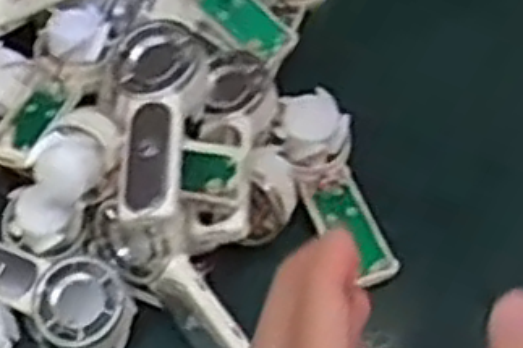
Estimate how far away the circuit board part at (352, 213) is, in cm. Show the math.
Opposite edges: (319, 173), (378, 285)
True span ≈ 5.7 cm
Span in pixels = √((378 − 319)² + (285 − 173)²) = 127 px
Focal length ≈ 1020 px
Distance = focal length × true span / span in pixels = 1020 × 5.7 / 127 = 45.8 cm
